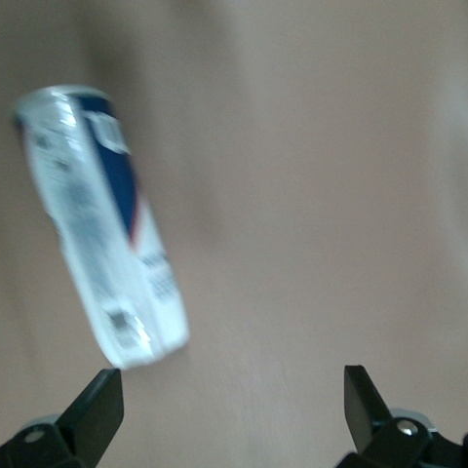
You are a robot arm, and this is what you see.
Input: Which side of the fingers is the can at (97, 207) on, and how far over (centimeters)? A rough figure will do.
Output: Something like 11 centimeters to the left.
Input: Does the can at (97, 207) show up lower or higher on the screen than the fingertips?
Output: In the 2D image, the can at (97, 207) appears higher than the fingertips.
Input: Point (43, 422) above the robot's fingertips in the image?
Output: No.
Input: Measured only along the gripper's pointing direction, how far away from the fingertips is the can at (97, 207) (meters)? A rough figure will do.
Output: 0.13 meters in the pointing direction.
